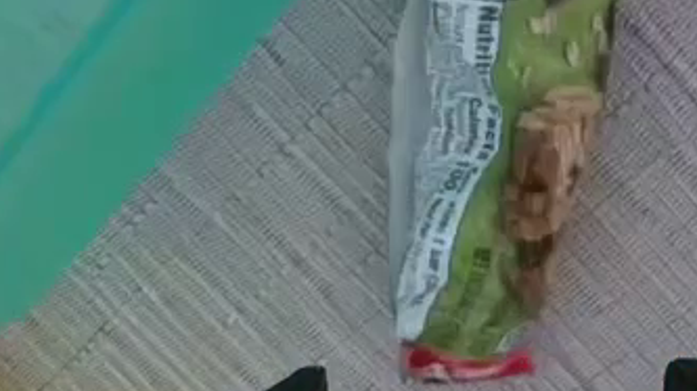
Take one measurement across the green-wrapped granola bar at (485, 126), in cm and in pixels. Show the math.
True size ≈ 4.0 cm
Opposite edges: (395, 115), (592, 141)
Apparent size = √((592 - 395)² + (141 - 115)²) = 199 px
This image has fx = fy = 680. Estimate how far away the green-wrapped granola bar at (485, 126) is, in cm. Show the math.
Distance from the camera = focal length × true size / apparent size = 680 × 4.0 / 199 = 13.7 cm
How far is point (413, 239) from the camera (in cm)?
13.6
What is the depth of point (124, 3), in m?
0.147
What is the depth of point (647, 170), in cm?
14.1
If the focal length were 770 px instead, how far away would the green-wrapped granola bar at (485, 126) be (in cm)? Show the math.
Distance from the camera = focal length × true size / apparent size = 770 × 4.0 / 199 = 15.5 cm
